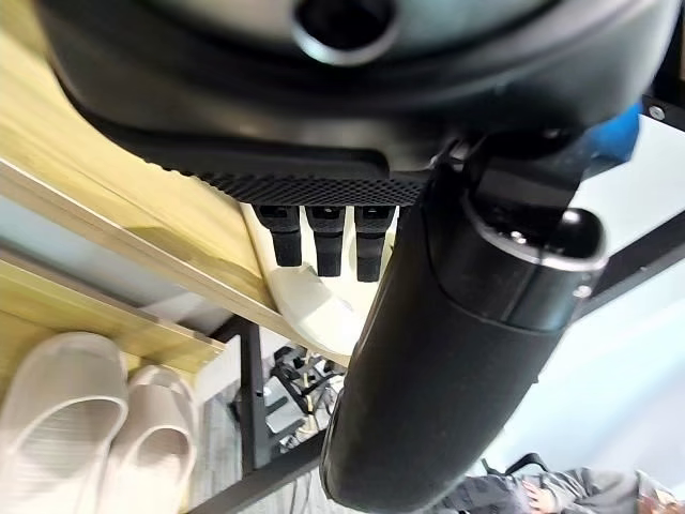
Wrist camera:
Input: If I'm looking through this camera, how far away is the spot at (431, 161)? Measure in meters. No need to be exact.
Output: Around 0.05 m.
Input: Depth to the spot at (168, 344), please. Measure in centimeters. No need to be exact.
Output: Estimated at 44 cm.
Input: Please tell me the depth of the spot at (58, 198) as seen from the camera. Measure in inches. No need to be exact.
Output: That's 5 in.
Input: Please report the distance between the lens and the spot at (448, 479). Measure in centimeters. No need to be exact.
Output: Maybe 8 cm.
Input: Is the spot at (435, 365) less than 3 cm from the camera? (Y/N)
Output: N.
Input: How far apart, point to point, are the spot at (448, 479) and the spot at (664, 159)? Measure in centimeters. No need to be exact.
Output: Best guess: 29 cm.
